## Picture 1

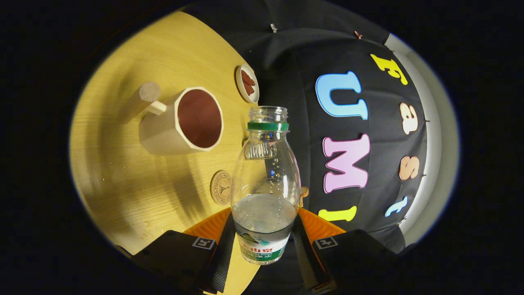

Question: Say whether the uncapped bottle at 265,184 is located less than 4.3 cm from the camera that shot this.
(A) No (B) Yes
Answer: A

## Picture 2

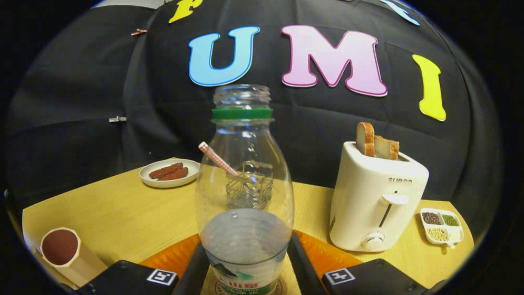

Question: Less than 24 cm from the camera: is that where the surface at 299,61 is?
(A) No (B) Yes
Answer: A

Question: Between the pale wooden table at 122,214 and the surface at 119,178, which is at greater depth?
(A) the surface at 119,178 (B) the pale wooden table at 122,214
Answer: A

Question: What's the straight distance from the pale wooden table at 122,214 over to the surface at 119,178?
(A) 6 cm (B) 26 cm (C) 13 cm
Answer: B

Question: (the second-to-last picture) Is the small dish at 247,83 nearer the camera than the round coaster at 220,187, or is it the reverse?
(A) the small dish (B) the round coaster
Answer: B

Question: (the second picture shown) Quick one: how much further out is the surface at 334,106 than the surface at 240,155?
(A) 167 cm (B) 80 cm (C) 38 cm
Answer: C

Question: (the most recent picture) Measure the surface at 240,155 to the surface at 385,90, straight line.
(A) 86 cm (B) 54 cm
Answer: B

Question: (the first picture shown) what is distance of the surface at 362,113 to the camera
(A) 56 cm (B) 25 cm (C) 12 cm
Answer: A

